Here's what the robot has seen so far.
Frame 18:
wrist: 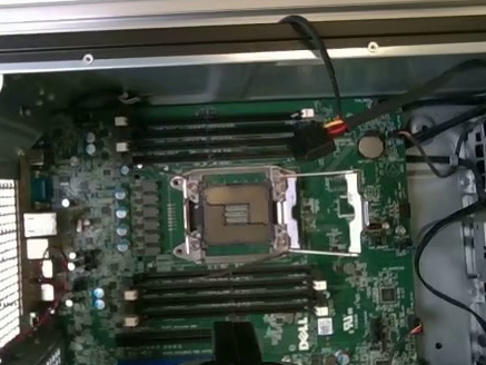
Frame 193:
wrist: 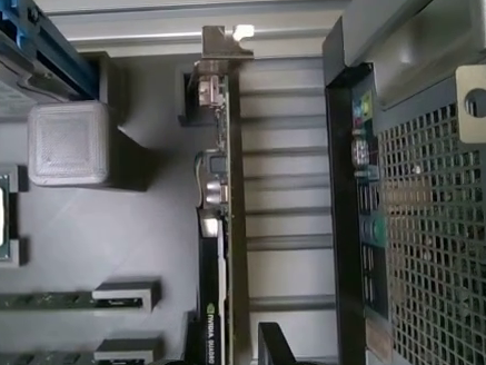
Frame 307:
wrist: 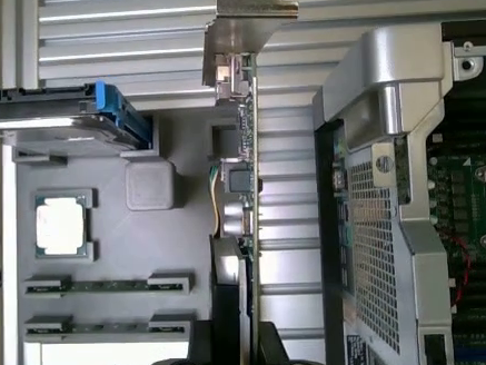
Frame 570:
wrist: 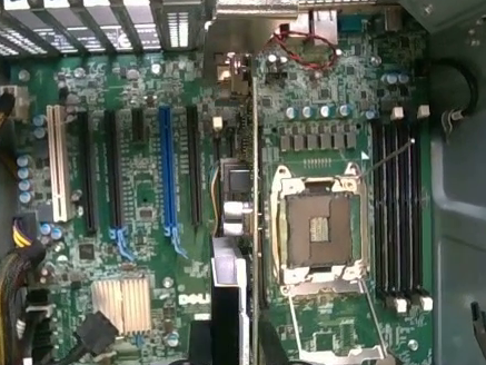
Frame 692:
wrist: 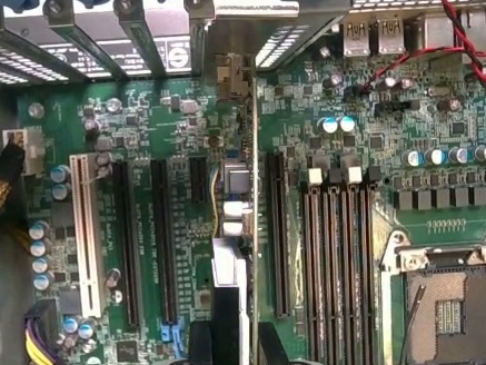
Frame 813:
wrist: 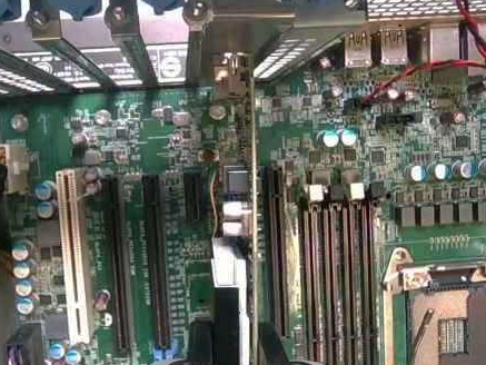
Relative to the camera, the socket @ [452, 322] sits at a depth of twenty-five centimetres.
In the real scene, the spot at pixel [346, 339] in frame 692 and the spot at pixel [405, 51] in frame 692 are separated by sixteen centimetres, point to point.
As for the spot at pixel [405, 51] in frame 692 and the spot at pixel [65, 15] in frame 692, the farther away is the spot at pixel [405, 51] in frame 692.
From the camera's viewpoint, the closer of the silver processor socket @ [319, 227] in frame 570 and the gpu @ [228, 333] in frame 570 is the gpu.
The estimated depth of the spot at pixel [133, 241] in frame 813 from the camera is twenty-two centimetres.
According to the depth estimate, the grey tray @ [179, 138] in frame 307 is thirty-nine centimetres from the camera.
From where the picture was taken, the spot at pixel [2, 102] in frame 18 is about twenty-three centimetres away.
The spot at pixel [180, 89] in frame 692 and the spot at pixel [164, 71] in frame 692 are two centimetres apart.
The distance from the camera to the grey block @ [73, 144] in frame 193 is fourteen centimetres.
